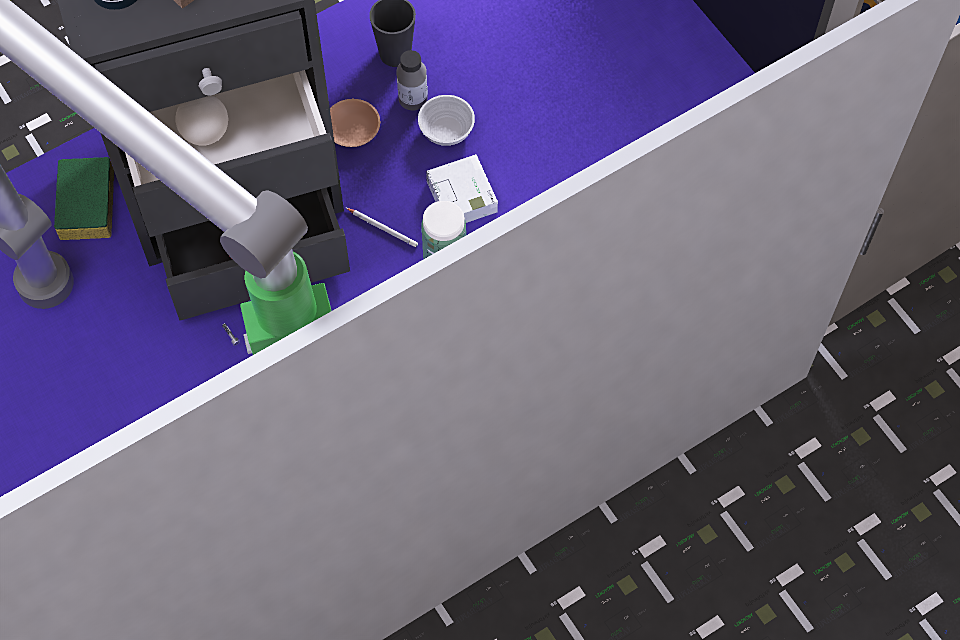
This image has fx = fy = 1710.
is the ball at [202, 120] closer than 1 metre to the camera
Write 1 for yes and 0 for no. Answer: 0
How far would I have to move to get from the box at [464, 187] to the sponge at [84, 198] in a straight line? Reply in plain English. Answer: The box at [464, 187] and the sponge at [84, 198] are 0.54 metres apart.
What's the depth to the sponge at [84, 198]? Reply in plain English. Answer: The camera is separated from the sponge at [84, 198] by 2.43 metres.
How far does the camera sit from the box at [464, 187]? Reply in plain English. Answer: The photo places the box at [464, 187] at a depth of 2.45 metres.
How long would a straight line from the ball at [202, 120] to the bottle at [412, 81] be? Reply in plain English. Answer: The 3D distance between the ball at [202, 120] and the bottle at [412, 81] comes to 0.42 metres.
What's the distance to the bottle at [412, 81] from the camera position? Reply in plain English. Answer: From the viewpoint of this photo, the bottle at [412, 81] is 2.48 metres away.
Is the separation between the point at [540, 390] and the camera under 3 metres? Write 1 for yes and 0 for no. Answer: 1
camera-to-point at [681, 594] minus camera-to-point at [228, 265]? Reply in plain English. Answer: Compared with the point at [228, 265], the point at [681, 594] is farther from the lens by 0.57 metres.
